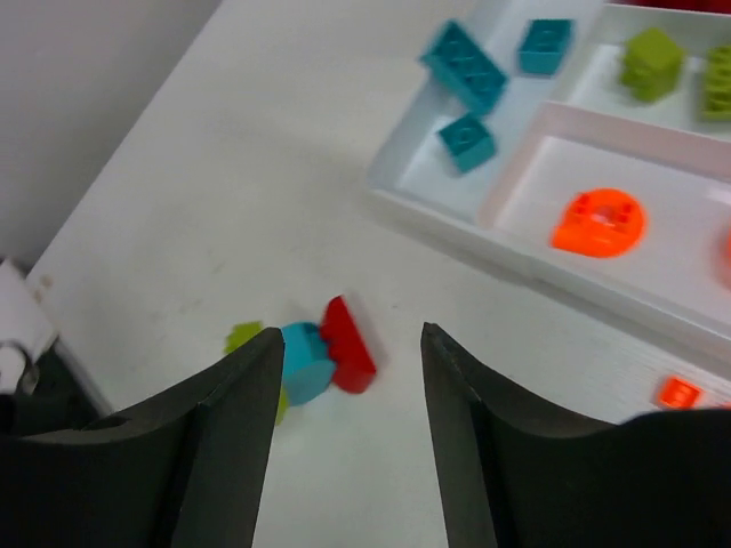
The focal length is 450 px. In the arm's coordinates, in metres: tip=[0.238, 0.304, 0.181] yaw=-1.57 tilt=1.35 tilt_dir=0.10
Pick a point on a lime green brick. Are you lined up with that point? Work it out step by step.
Lime green brick: at (653, 62)
Where the gripper would land, going straight down: (467, 409)
Offset right in the picture ≈ 0.144 m
Offset up in the picture ≈ 0.184 m
Picture right, in the arm's axes = (cos(yaw), sin(yaw)) = (cos(-1.57), sin(-1.57)) = (0.001, -1.000)
Picture up, in the arm's axes = (-sin(yaw), cos(yaw)) = (1.000, 0.001)
Move = offset right × picture right + offset up × picture up = 0.144 × (0.001, -1.000) + 0.184 × (1.000, 0.001) = (0.184, -0.144) m
New position = tip + move = (0.238, 0.304) + (0.184, -0.144) = (0.422, 0.160) m
Distance to move = √(0.184² + (-0.144)²) = 0.234 m
Lined up (within 0.02 m)? 0.234 ≥ 0.02, so no
